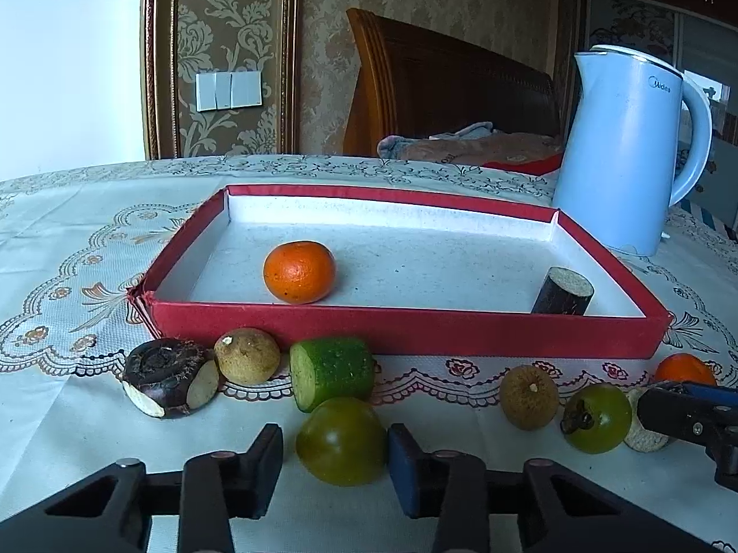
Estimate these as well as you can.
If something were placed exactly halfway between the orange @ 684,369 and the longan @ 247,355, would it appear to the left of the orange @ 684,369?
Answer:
yes
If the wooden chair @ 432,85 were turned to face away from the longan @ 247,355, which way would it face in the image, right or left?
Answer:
right
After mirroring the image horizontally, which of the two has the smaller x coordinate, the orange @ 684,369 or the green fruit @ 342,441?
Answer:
the orange
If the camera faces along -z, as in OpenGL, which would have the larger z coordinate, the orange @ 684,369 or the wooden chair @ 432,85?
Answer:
the orange
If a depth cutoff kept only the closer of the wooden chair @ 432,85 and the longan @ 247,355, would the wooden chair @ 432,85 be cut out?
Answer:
yes
